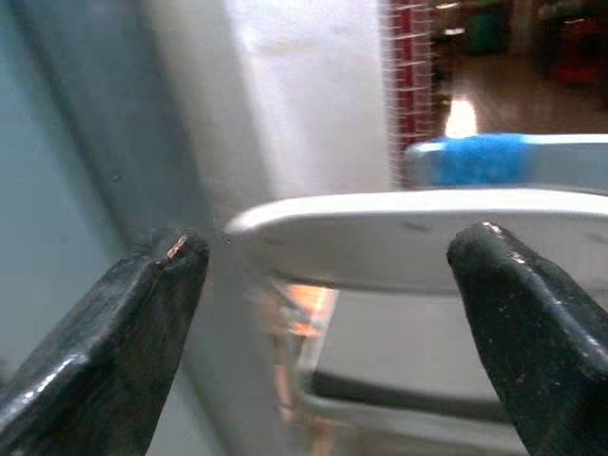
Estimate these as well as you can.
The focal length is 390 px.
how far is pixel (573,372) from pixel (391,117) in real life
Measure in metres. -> 0.840 m
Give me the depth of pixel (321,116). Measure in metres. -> 0.869 m
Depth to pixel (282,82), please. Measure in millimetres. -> 853 mm
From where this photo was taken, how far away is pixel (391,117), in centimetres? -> 84.2 cm
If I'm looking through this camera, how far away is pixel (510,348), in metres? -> 0.074 m
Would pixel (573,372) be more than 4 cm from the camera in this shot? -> Yes
